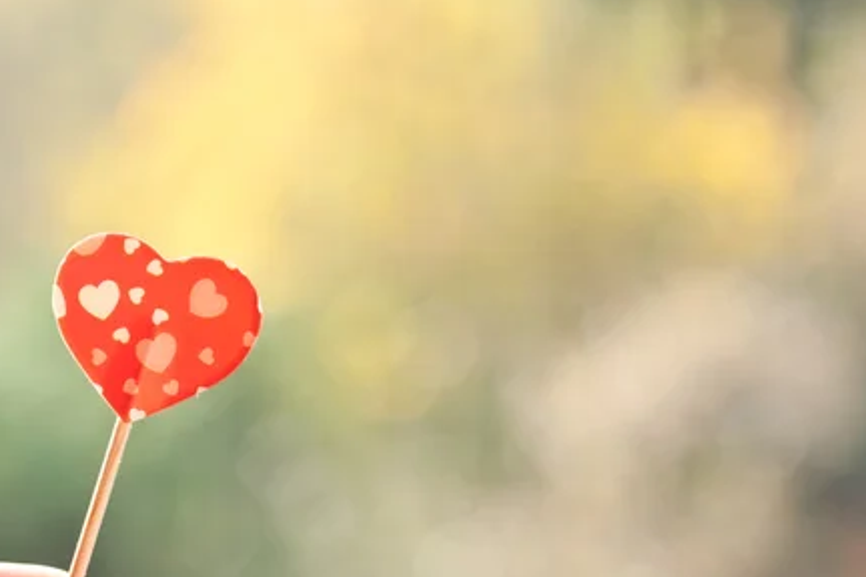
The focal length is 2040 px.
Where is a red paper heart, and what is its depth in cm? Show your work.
Position in the image: (153, 321)
Edge pixels: (55, 295), (249, 347)
Size in the image = √((249 - 55)² + (347 - 295)²) = 201 px
Real size ≈ 3.1 cm
Depth = focal length · real size / size in the image = 2040 · 3.1 / 201 = 31.5 cm
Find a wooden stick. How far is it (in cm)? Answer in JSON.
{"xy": [95, 517], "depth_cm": 30.1}
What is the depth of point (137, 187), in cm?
41.1
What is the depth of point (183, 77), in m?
0.411
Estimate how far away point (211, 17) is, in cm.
41.1
